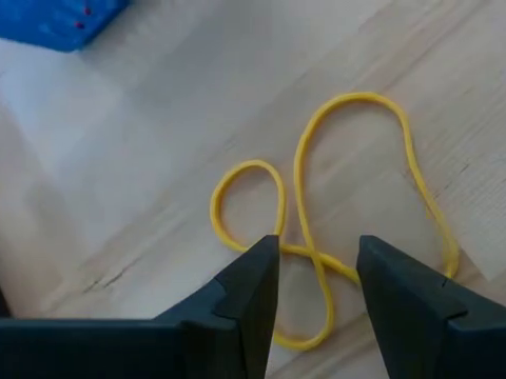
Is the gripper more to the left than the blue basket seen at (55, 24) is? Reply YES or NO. NO
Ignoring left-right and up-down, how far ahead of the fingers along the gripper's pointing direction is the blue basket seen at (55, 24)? roughly 47 millimeters
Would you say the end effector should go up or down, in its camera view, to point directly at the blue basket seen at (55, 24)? up
